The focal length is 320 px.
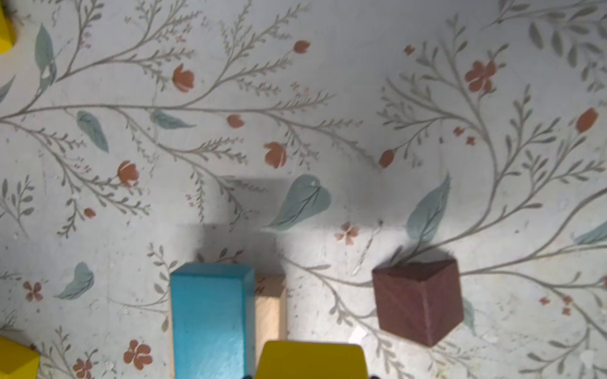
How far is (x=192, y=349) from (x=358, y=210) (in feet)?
0.295

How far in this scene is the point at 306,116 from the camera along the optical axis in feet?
0.501

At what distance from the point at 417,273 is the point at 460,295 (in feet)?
0.089

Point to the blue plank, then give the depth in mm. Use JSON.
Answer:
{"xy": [210, 353], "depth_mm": 120}

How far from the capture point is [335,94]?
15.0 cm

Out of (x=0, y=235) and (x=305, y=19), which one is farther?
(x=0, y=235)

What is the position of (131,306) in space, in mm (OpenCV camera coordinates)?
(-93, 60, 173)

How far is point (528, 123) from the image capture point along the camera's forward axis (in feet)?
0.457

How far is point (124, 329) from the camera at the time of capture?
17.5 centimetres

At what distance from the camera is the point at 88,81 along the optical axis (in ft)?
0.547

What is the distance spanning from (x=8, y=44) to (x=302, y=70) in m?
0.145

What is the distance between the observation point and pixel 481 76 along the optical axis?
0.141 m

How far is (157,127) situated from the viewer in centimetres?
16.3

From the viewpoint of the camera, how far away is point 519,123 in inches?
5.50

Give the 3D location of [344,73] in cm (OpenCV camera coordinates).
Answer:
(1.9, -4.9, 14.9)

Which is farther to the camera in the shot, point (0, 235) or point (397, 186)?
point (0, 235)
